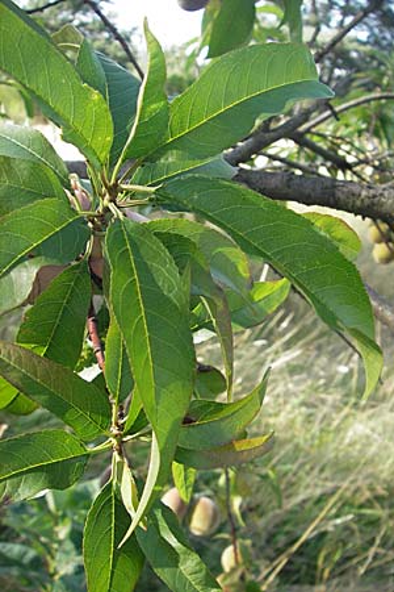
Longest visible extent of the green lanceolate leaf @ x=151, y=338?
(1) 252 millimetres (2) 120 millimetres (3) 174 millimetres (4) 365 millimetres
Answer:
(2)
